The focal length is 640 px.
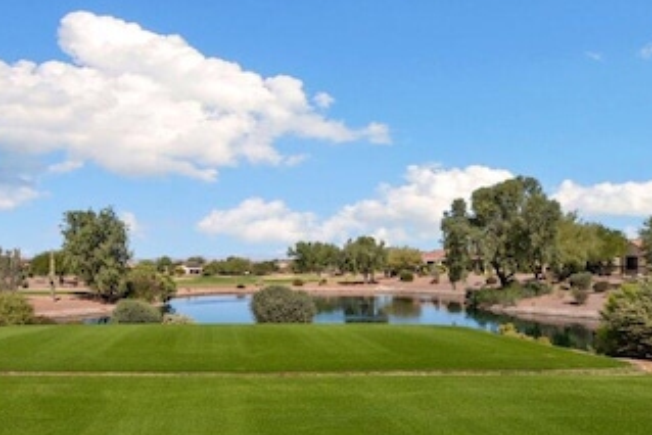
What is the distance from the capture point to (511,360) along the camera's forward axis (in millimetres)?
18993

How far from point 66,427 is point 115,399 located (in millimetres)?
2302

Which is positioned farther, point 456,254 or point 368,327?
point 456,254

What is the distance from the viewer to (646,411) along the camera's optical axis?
40.4ft

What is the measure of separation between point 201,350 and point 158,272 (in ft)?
187

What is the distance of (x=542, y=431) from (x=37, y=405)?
905 centimetres

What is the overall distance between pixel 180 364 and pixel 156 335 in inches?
252

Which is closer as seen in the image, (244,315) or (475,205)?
(244,315)

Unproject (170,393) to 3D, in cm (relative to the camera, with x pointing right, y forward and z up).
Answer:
(-330, 1301, -374)

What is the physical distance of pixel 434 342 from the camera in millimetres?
22714

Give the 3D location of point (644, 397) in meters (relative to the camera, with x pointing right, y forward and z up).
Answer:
(6.37, 13.74, -3.72)

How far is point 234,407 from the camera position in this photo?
465 inches

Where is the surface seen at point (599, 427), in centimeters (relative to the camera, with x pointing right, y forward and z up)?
(441, 1090, -349)

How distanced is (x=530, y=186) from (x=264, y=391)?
6806cm

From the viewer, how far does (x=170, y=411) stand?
11.3 metres

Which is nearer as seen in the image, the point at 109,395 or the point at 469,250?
the point at 109,395

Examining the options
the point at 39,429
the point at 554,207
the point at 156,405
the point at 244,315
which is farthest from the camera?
the point at 554,207

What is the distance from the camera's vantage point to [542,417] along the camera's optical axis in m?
11.5

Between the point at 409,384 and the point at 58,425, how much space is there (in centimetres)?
777

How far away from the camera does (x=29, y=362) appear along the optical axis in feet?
55.8

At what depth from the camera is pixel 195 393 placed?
1306 cm

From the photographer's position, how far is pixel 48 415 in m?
10.7

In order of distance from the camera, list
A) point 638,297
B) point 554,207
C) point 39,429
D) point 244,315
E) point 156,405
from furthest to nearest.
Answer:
point 554,207 > point 244,315 > point 638,297 > point 156,405 > point 39,429
